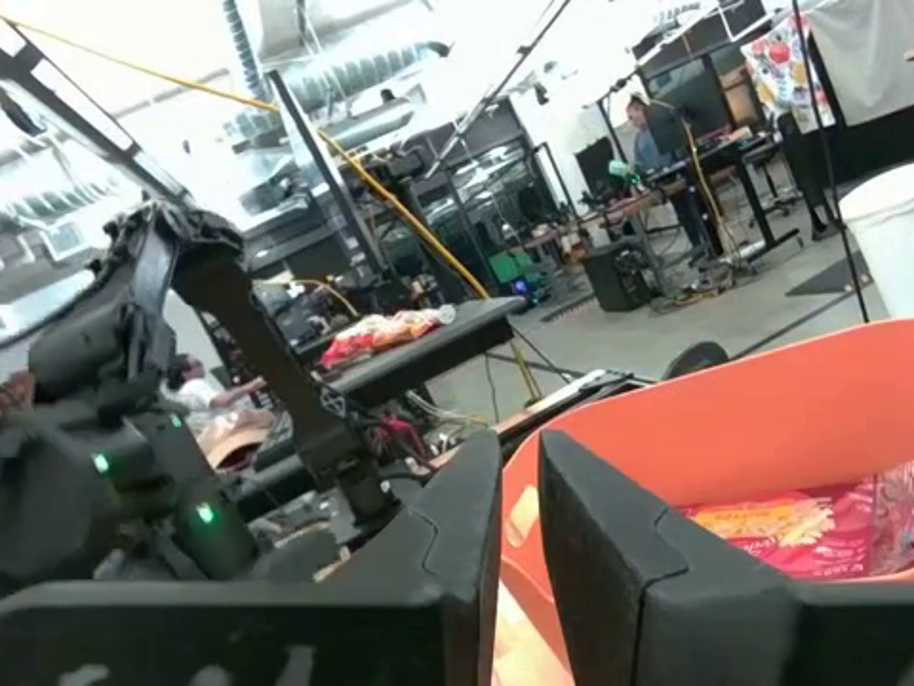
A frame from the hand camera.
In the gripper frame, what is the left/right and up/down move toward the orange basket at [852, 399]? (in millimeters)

Move the gripper 233 millimeters to the right and 112 millimeters down.

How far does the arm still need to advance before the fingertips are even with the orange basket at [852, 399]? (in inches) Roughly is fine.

Estimated 10 inches.

